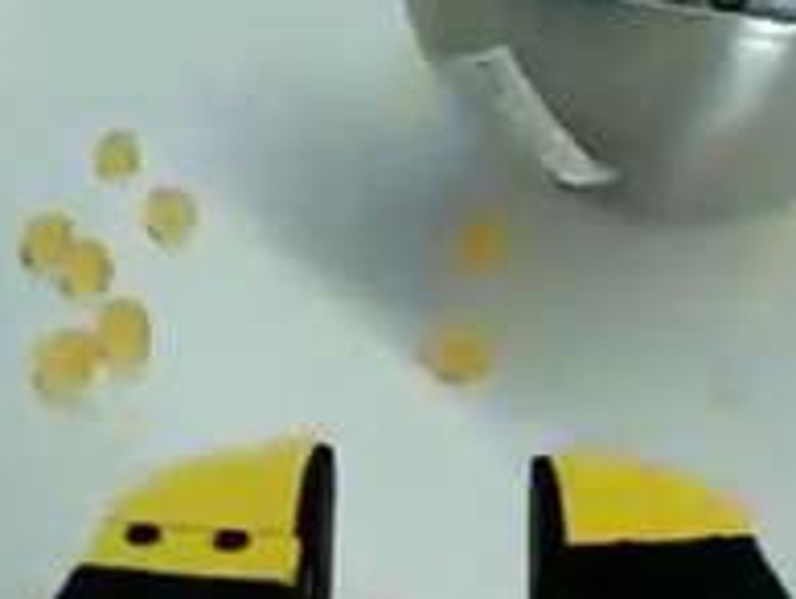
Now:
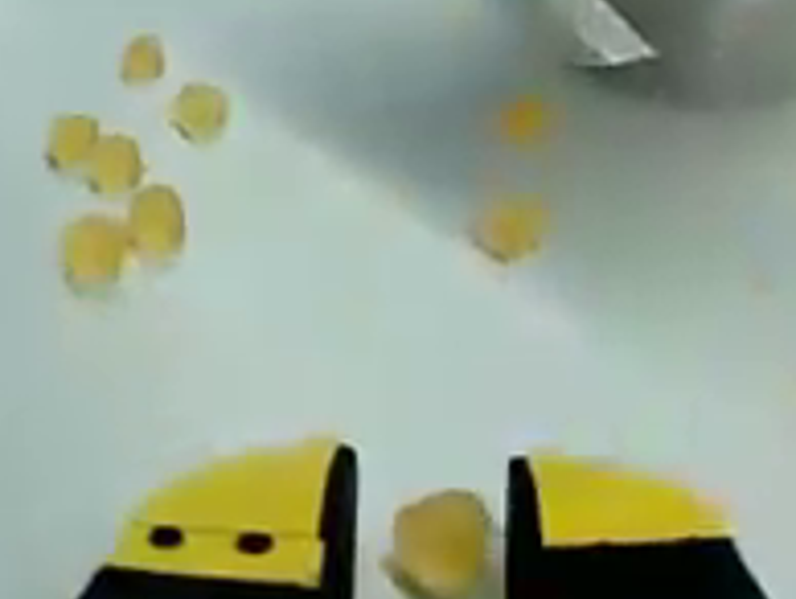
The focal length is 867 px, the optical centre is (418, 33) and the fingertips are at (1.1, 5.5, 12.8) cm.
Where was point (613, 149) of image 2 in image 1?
[577, 265]
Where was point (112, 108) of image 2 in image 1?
[86, 207]
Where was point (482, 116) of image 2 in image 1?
[443, 239]
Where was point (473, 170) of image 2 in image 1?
[433, 291]
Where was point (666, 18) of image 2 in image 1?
[628, 147]
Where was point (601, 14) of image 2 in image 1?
[560, 143]
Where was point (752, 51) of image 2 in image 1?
[715, 178]
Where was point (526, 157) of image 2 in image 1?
[486, 278]
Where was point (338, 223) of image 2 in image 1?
[298, 339]
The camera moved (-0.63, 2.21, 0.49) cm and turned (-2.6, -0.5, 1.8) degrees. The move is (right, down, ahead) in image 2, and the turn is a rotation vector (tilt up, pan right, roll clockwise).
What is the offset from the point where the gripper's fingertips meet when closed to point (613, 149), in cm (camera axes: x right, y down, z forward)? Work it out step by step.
Match in image 1: (577, 265)
Lens distortion: too large to triangulate
Depth by eye ≈ 24.3 cm
Right of the camera = (x - centre x) × depth / focal length = (613 - 418) × 24.3 / 867 = 5.5 cm
Down from the camera = (y - centre y) × depth / focal length = (149 - 33) × 24.3 / 867 = 3.3 cm
Offset = (right, down, depth) - fingertips = (5.5, 3.3, 24.3) - (1.1, 5.5, 12.8) = (4.4, -2.2, 11.5) cm
If I closed now, would that point be between the fingertips? no
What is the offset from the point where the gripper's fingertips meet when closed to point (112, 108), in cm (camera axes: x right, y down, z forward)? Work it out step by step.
Match in image 1: (86, 207)
Lens distortion: too large to triangulate
Depth by eye ≈ 25.3 cm
Right of the camera ≈ -9.4 cm
Down from the camera ≈ 2.3 cm
Offset = (right, down, depth) - fingertips = (-9.4, 2.3, 25.3) - (1.1, 5.5, 12.8) = (-10.5, -3.2, 12.5) cm
If I closed now, would that point be between the fingertips? no
